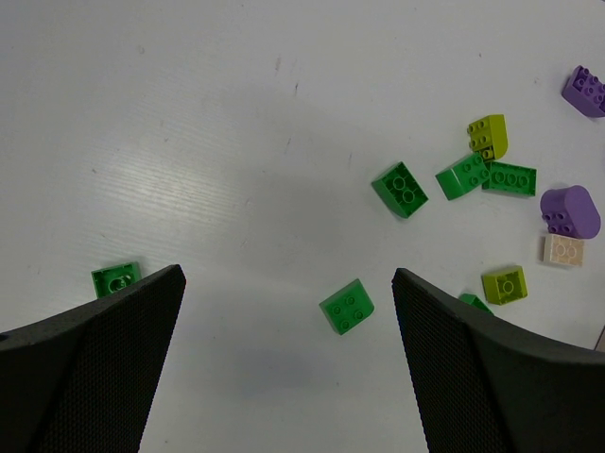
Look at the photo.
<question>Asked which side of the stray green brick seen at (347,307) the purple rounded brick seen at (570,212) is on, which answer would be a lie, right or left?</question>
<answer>left</answer>
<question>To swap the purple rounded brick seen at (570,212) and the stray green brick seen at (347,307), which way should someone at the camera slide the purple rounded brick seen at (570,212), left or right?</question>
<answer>left</answer>
